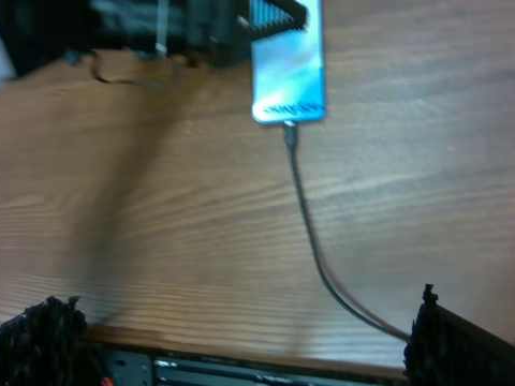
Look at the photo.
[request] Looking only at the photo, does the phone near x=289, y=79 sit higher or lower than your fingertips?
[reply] higher
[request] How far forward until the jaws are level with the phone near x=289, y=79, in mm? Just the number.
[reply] 325
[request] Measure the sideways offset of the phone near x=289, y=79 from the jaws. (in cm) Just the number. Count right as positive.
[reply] +4.4
